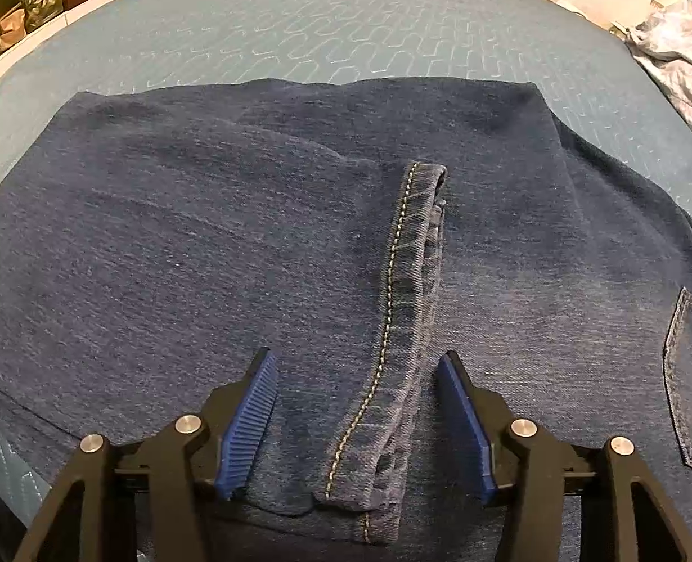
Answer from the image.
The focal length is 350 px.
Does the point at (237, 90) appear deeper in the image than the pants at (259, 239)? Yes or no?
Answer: yes
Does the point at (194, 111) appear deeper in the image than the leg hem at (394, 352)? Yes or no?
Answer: yes
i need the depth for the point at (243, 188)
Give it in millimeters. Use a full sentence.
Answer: The distance between the lens and the point at (243, 188) is 152 millimeters.
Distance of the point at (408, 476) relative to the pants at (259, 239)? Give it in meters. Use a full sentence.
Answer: The actual distance between the pants at (259, 239) and the point at (408, 476) is close to 0.107 meters.
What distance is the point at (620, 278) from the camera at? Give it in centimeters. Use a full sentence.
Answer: Relative to the camera, the point at (620, 278) sits at a depth of 14.6 centimeters.
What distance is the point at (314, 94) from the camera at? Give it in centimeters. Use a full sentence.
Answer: The point at (314, 94) lies at roughly 19.0 centimeters from the camera.
